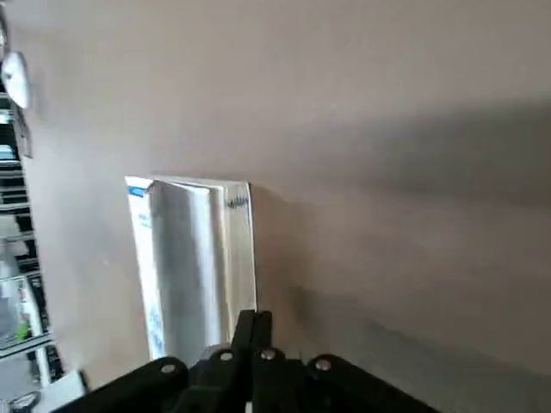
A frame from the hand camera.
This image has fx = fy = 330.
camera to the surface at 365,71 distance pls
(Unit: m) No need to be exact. 0.13
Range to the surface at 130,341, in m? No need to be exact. 0.45
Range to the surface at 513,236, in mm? 105
